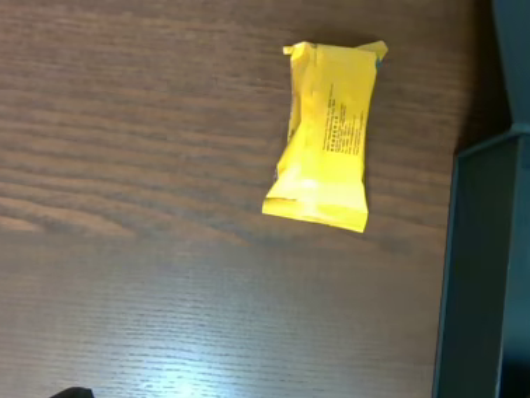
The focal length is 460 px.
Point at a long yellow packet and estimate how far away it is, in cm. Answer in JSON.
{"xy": [316, 195], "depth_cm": 27.7}
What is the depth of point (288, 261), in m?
0.303
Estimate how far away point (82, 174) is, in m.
0.294
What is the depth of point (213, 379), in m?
0.307
